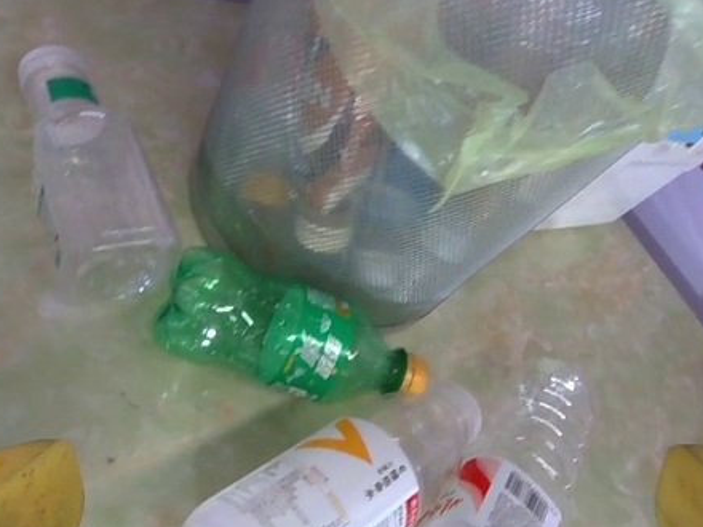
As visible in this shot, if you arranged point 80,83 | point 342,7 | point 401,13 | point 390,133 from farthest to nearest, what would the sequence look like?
point 80,83 → point 390,133 → point 342,7 → point 401,13

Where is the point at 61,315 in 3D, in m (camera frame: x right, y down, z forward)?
(-0.155, 0.028, 0.339)

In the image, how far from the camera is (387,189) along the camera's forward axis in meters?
0.322

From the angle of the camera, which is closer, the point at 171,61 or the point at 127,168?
the point at 127,168

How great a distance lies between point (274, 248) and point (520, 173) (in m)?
0.156

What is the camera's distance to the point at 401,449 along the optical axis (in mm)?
320

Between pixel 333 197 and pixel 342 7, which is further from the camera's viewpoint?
pixel 333 197

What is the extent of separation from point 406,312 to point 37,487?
13.36 inches

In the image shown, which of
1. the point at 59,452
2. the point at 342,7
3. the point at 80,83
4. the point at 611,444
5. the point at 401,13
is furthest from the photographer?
the point at 611,444

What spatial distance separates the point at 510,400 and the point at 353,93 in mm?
252

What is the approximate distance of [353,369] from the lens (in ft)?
1.155

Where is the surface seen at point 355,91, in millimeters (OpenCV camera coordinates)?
(2, -79, 286)

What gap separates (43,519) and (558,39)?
218mm

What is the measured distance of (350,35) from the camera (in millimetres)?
264

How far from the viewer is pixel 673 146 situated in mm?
528

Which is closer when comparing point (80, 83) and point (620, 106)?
point (620, 106)

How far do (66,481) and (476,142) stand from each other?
203mm

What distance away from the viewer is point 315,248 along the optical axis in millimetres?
363

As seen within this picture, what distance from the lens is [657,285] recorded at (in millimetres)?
682

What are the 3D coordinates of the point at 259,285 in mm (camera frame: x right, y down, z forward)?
(-50, 12, 344)

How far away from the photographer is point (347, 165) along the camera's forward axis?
1.047 feet

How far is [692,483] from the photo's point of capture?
0.273 feet

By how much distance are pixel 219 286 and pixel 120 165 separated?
0.300ft
